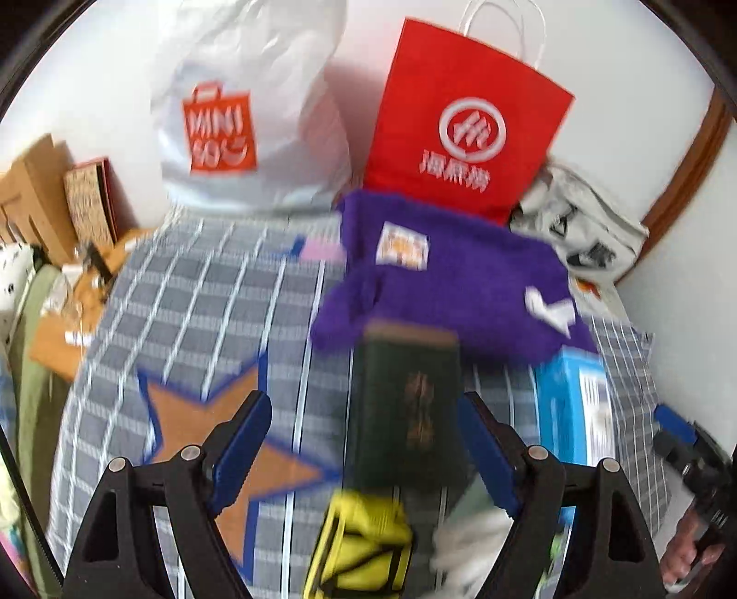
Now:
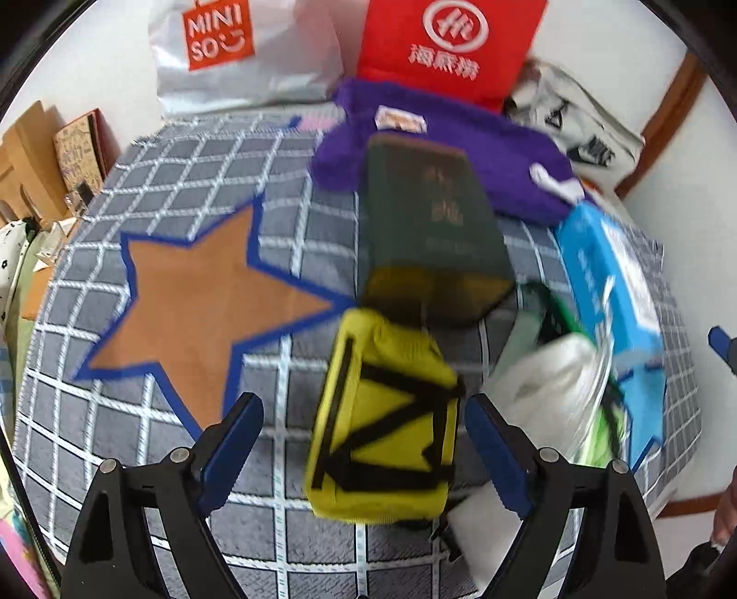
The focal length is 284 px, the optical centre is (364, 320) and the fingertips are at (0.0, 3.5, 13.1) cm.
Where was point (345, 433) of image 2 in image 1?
[331, 571]
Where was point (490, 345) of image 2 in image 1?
[448, 501]
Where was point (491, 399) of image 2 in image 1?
[438, 546]
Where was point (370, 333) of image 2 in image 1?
[351, 512]
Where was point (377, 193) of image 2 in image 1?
[367, 398]
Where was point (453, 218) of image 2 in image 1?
[424, 442]
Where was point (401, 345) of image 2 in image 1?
[374, 518]
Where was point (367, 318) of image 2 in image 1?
[350, 501]
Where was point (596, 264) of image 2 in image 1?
[563, 420]
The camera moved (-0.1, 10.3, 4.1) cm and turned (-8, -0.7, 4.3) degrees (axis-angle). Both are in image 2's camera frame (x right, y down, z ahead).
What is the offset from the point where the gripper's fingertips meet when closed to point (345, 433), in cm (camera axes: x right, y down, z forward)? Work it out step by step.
In image 1: (331, 571)
Lens distortion: too large to triangulate
Depth by eye ≈ 11.7 cm
Right of the camera ≈ -0.8 cm
Down from the camera ≈ 4.9 cm
From the fingertips = (right, down, depth) - fingertips = (-0.8, 4.9, 11.7) - (0.0, 3.5, 13.1) = (-0.8, 1.4, -1.4) cm
Would closing now pinch that exact spot? maybe
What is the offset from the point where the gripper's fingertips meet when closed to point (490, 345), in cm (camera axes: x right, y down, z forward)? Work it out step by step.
In image 1: (448, 501)
Lens distortion: too large to triangulate
Depth by eye ≈ 18.1 cm
Right of the camera ≈ 8.7 cm
Down from the camera ≈ 1.8 cm
From the fingertips = (right, down, depth) - fingertips = (8.7, 1.8, 18.1) - (0.0, 3.5, 13.1) = (8.7, -1.7, 5.0) cm
Would closing now pinch that exact spot? no
